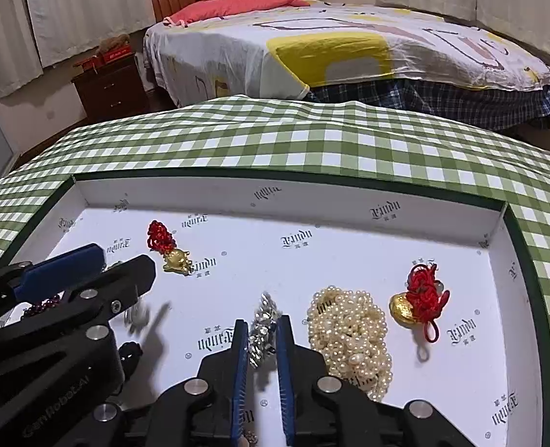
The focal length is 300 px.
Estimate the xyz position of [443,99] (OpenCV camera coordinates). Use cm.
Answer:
(35.9, -27.2, 52.5)

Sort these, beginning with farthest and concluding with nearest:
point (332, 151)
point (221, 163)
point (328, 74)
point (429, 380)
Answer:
point (328, 74) > point (221, 163) > point (332, 151) > point (429, 380)

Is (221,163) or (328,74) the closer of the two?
(221,163)

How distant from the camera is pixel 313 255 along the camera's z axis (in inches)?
6.46

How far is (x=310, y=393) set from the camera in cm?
7.2

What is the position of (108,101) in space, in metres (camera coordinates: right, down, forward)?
(-1.099, -0.856, 1.662)

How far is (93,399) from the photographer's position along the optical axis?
0.057 meters

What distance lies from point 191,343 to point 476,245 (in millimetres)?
174

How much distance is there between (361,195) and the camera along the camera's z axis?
164 millimetres

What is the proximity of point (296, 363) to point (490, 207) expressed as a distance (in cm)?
14.1

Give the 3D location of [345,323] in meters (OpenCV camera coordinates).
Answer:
(0.030, 0.041, 0.118)

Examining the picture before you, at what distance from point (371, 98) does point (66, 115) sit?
7.662 feet

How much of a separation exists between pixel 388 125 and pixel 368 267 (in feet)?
0.774

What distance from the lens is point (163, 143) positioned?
29.5cm

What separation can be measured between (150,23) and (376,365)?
2359 millimetres

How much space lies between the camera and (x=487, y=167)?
0.206 meters

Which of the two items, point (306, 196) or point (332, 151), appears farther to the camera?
point (332, 151)

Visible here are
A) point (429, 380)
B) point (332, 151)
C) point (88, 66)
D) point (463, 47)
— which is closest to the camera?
point (429, 380)

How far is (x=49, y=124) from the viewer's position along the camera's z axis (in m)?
1.772

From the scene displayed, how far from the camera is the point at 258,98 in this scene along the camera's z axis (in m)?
0.416

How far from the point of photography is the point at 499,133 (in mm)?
710

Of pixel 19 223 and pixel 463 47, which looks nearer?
pixel 19 223
